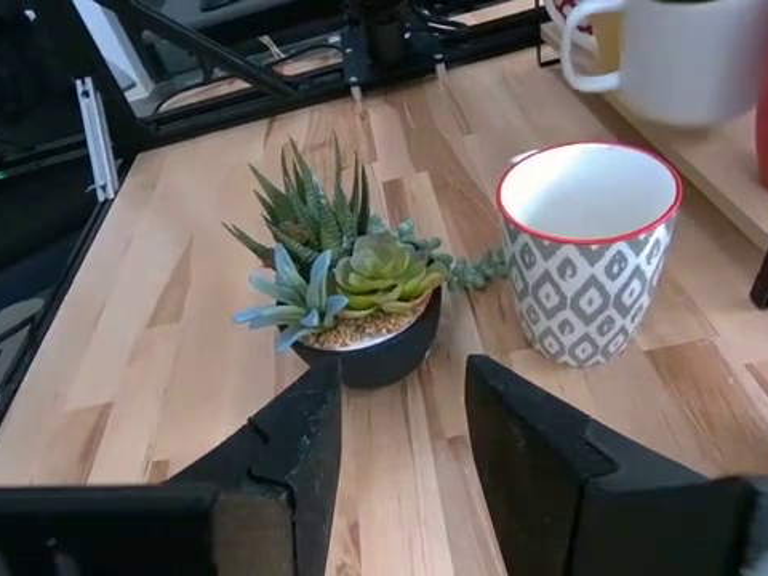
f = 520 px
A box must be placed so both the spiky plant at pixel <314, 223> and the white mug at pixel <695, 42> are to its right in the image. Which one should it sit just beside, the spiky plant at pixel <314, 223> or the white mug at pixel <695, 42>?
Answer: The spiky plant.
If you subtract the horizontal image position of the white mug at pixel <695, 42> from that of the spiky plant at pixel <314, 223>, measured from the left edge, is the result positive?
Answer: No.
